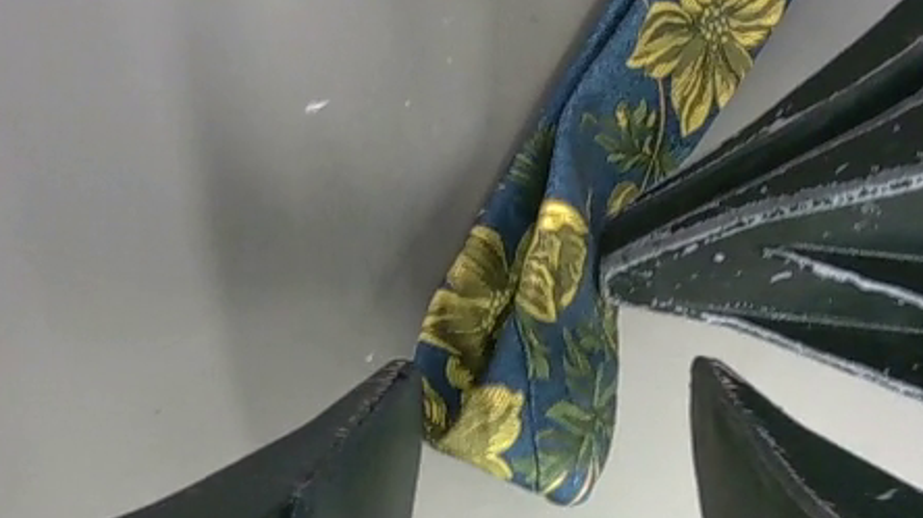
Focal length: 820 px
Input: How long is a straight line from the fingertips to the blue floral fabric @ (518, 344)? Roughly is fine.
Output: 1 cm.
